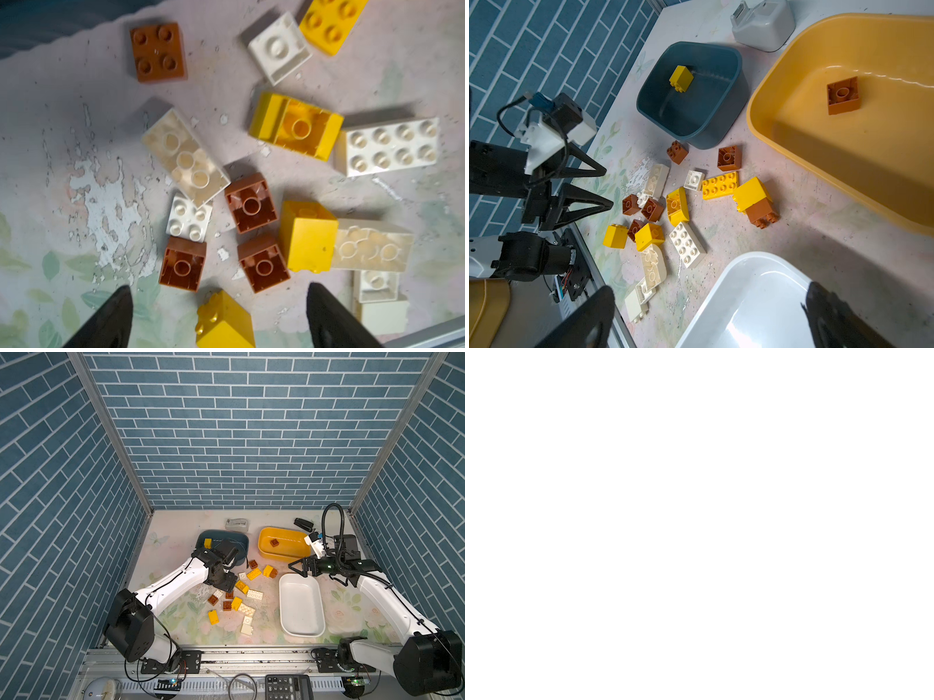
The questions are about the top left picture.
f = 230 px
Question: how far forward along the gripper's pointing direction is the yellow brick located at (224,323) relative to the finger tips
Give it in inches.
Answer: 1.8

Question: To get the tool pointing straight at the yellow brick located at (224,323), which way do I go and by how much? Give it in inches.
Answer: right: 0.2, down: 4.0

